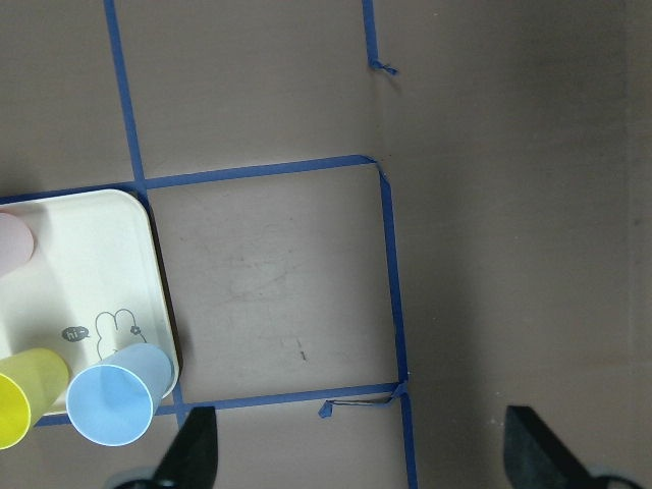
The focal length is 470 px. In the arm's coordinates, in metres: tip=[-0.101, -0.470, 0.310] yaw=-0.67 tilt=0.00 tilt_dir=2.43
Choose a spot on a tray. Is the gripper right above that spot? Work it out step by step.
Tray: at (87, 297)
Where the gripper would land: (344, 267)
Error right in the picture ≈ -0.265 m
Error up in the picture ≈ -0.026 m
Picture right, in the arm's axes = (cos(yaw), sin(yaw)) = (cos(-0.67), sin(-0.67)) = (0.784, -0.621)
Picture up, in the arm's axes = (-sin(yaw), cos(yaw)) = (0.621, 0.784)
Move = error right * picture right + error up * picture up = -0.265 * (0.784, -0.621) + (-0.026) * (0.621, 0.784) = (-0.224, 0.144) m
Target = tip + move = (-0.101, -0.470) + (-0.224, 0.144) = (-0.325, -0.326) m
Length of the move = sqrt((-0.224)^2 + 0.144^2) = 0.266 m
Lined up (within 0.02 m)? 0.266 >= 0.02, so no
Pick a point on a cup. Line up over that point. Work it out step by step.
Cup: at (114, 396)
Where the gripper would land: (344, 267)
Error right in the picture ≈ -0.232 m
Error up in the picture ≈ -0.121 m
Picture right, in the arm's axes = (cos(yaw), sin(yaw)) = (cos(-0.67), sin(-0.67)) = (0.784, -0.621)
Picture up, in the arm's axes = (-sin(yaw), cos(yaw)) = (0.621, 0.784)
Move = error right * picture right + error up * picture up = -0.232 * (0.784, -0.621) + (-0.121) * (0.621, 0.784) = (-0.257, 0.049) m
Target = tip + move = (-0.101, -0.470) + (-0.257, 0.049) = (-0.358, -0.421) m
Length of the move = sqrt((-0.257)^2 + 0.049^2) = 0.262 m
Lined up before the move (within 0.02 m)? 0.262 >= 0.02, so no
